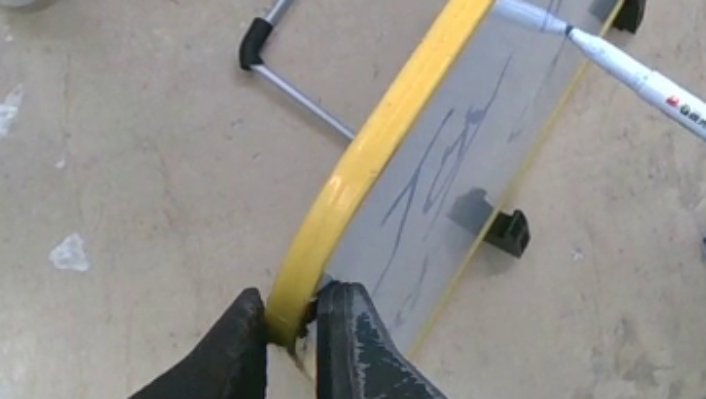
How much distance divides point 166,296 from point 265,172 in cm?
7.5

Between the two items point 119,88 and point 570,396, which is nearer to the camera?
point 119,88

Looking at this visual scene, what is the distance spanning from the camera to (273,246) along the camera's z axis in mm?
400

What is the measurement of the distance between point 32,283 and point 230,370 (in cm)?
29.4

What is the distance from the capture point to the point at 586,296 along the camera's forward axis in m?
0.44

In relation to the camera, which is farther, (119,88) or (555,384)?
(555,384)

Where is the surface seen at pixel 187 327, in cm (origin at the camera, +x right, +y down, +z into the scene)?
(-7.5, 5.8, 38.4)

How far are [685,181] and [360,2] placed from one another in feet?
0.68

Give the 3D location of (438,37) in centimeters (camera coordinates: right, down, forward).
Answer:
(1.3, -2.6, 13.1)

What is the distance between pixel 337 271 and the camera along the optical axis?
0.14 metres

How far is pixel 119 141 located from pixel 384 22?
0.15m

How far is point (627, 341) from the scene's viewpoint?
439 millimetres

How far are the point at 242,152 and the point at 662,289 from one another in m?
0.23

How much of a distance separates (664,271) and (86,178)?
0.30m

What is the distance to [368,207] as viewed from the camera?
0.13 meters

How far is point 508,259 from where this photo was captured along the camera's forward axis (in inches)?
16.92

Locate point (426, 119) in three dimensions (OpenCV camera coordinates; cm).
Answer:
(1.2, -1.3, 13.9)

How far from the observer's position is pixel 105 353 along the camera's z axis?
0.37 meters

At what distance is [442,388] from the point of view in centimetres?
41.1

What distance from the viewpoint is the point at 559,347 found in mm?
429
